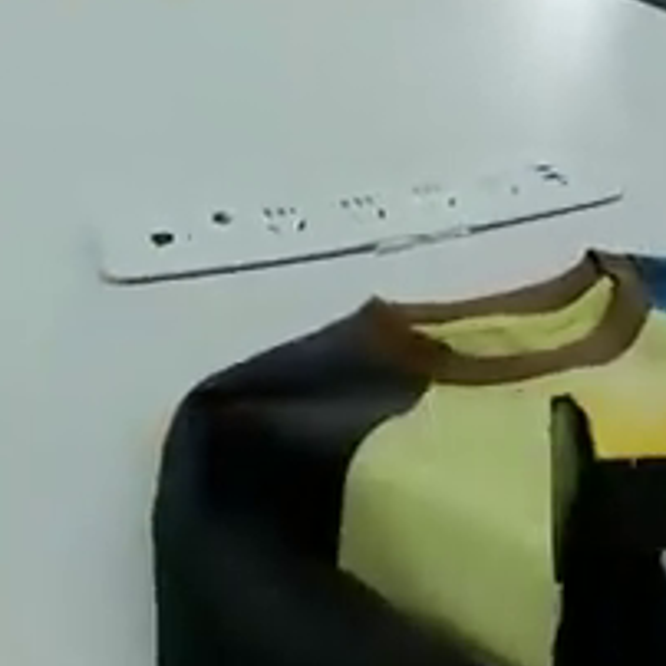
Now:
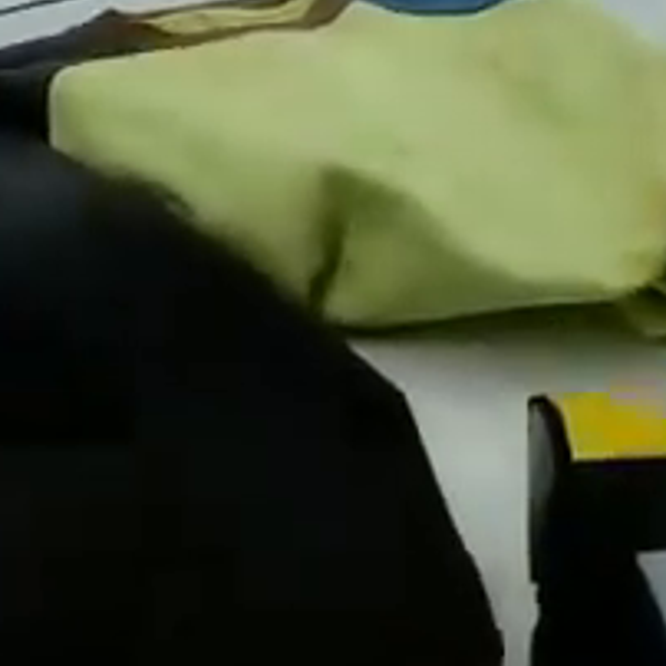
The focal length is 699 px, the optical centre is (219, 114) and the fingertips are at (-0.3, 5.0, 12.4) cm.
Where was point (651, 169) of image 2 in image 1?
out of view
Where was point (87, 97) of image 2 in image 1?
[392, 492]
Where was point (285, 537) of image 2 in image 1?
out of view
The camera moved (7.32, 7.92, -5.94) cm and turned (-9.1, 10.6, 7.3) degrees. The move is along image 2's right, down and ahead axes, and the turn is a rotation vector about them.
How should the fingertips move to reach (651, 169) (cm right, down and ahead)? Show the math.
Match in image 1: out of view, so can't triangulate
Depth ≈ 16.6 cm
Right of the camera ≈ 11.9 cm
Down from the camera ≈ 1.5 cm
From the fingertips = (right, down, depth) - fingertips = (11.9, 1.5, 16.6) - (-0.3, 5.0, 12.4) = (12.2, -3.5, 4.2) cm
Would closing now pinch that exact spot? no
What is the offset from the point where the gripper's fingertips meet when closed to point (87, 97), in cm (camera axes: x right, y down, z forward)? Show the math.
Match in image 1: (392, 492)
Lens distortion: too large to triangulate
Depth ≈ 23.7 cm
Right of the camera = (x - centre x) * depth / focal length = (87 - 219) * 23.7 / 699 = -4.5 cm
Down from the camera = (y - centre y) * depth / focal length = (97 - 114) * 23.7 / 699 = -0.6 cm
From the fingertips = (right, down, depth) - fingertips = (-4.5, -0.6, 23.7) - (-0.3, 5.0, 12.4) = (-4.2, -5.6, 11.3) cm
Would closing now pinch that exact spot? no
